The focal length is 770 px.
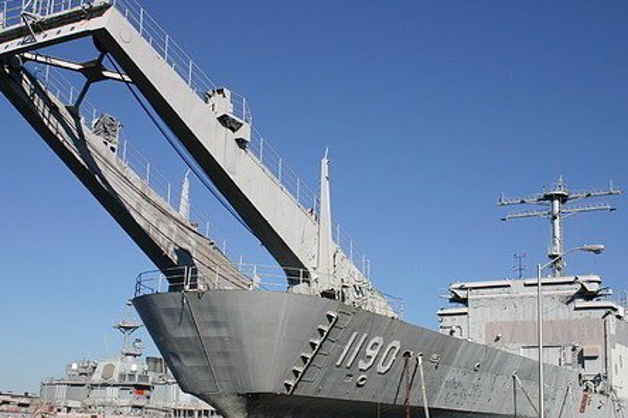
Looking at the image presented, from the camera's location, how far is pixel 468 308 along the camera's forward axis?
35.2 meters

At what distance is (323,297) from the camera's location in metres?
19.4

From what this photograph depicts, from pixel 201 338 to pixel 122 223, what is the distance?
4332 millimetres

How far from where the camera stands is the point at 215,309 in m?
18.0

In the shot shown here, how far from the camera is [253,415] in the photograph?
61.8ft

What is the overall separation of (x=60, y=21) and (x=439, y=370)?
14.2 meters

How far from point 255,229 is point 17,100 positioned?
6640mm

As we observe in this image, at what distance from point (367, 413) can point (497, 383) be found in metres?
6.74

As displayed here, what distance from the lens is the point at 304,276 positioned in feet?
67.8

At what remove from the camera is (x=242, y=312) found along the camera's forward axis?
17893 mm

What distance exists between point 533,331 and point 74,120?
22197mm

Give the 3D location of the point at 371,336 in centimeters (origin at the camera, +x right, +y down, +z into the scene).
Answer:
(150, 335, 2003)

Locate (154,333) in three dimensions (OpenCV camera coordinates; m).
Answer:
(-4.14, 3.26, 19.88)

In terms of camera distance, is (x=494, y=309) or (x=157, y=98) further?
(x=494, y=309)

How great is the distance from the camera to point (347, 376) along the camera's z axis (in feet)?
64.8

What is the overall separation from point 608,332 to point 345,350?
57.5 ft

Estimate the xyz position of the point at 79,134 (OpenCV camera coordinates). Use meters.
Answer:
(-5.84, -1.85, 19.08)

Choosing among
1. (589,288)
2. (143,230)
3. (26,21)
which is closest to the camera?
(26,21)

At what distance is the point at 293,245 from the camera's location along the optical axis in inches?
804

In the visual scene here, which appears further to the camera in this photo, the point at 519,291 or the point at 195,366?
the point at 519,291

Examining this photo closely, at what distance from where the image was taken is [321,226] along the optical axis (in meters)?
20.2

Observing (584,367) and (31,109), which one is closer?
(31,109)

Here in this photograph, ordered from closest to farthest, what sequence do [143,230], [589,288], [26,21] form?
[26,21]
[143,230]
[589,288]
